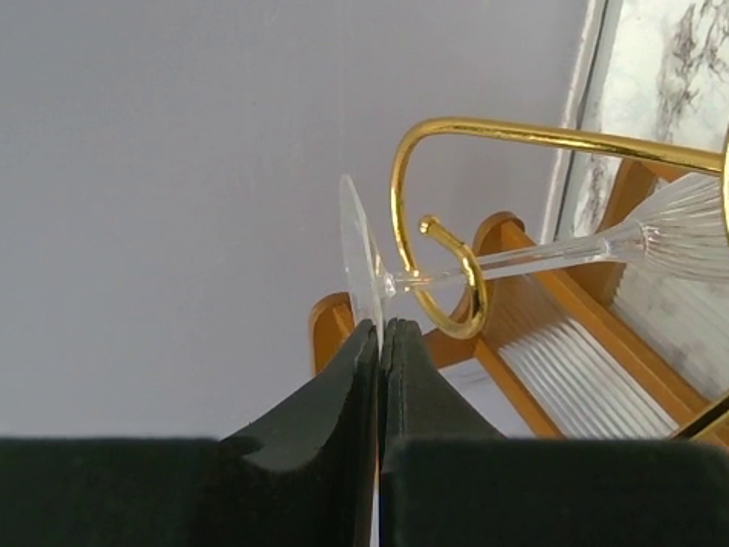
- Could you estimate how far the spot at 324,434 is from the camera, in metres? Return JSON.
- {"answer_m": 0.080}
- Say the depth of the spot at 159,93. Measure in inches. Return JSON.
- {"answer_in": 17.1}
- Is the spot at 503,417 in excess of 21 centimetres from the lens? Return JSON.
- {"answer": true}
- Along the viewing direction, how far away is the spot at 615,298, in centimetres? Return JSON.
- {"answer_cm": 56.4}
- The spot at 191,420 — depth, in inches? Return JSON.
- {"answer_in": 24.3}
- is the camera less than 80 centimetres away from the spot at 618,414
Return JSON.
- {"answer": true}
